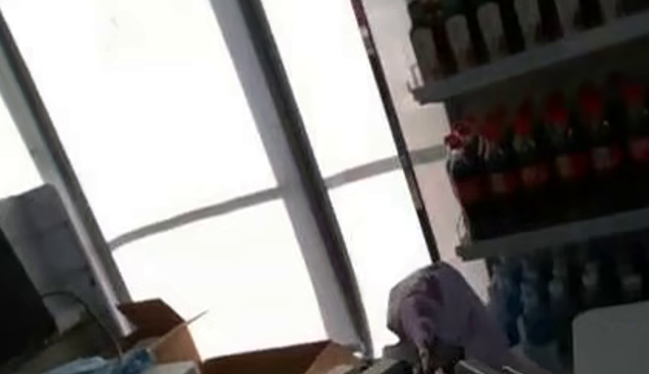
Ranking point [481, 11] and point [277, 261] by depth, the farther comes out as point [277, 261].
Of point [479, 274] and point [163, 184], the lower depth value goes to point [479, 274].
Point [23, 167] lies at roughly 2.44 m from the camera.
